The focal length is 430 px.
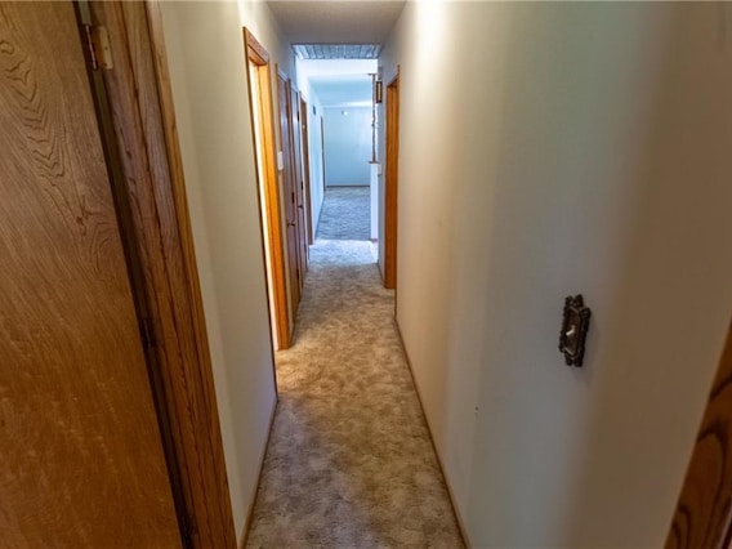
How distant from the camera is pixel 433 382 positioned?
221 cm

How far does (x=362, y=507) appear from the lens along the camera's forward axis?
1886 millimetres

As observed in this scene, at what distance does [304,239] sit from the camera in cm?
477

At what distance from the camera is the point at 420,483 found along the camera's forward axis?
2013 millimetres

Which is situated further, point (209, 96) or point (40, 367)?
point (209, 96)

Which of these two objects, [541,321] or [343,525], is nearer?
[541,321]

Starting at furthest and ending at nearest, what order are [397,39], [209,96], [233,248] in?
1. [397,39]
2. [233,248]
3. [209,96]

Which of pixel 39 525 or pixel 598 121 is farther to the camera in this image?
pixel 39 525

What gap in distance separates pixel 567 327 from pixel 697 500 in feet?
1.25

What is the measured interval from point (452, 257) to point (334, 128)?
11.2 m

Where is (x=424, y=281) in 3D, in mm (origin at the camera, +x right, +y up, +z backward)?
(321, -39, -2394)

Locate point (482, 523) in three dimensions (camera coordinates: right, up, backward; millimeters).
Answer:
(404, -867, -1518)

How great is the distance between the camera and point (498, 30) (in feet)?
4.01

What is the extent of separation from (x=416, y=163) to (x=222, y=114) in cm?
125

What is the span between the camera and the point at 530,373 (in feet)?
3.62

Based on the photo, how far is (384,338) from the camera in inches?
133

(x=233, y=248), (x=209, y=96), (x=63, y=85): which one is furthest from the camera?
(x=233, y=248)

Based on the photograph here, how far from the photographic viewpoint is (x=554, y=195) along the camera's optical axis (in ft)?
3.12

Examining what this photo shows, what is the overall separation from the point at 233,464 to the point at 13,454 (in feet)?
2.22

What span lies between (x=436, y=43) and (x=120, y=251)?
5.28 ft

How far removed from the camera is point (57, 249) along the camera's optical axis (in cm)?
106

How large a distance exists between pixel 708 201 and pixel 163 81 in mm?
1065

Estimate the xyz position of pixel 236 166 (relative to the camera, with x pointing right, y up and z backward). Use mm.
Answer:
(-533, 442, -1754)
